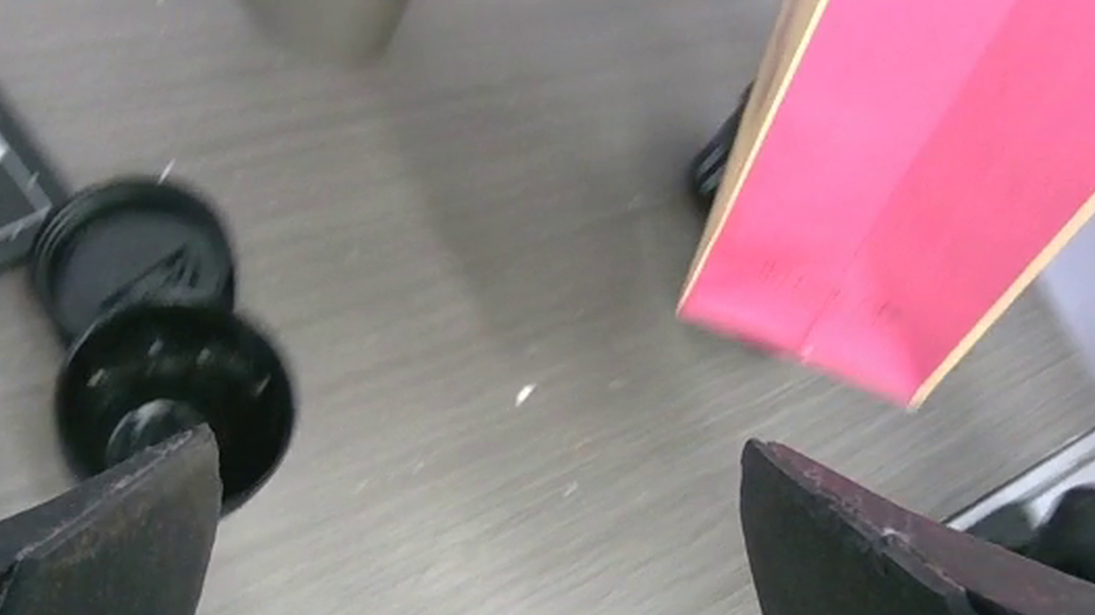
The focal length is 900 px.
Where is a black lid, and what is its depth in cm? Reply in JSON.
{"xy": [132, 242], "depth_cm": 43.7}
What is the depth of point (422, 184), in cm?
56.4
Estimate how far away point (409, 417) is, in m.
0.514
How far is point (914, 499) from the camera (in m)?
0.645
